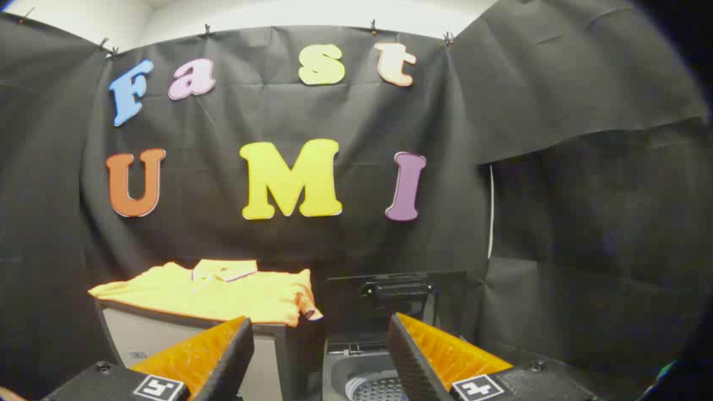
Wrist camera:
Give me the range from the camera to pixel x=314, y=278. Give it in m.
1.001
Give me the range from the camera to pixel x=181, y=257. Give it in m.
0.893
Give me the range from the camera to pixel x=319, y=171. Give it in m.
0.998
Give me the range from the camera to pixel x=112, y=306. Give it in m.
0.282
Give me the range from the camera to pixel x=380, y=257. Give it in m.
1.052
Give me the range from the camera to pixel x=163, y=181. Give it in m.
0.885
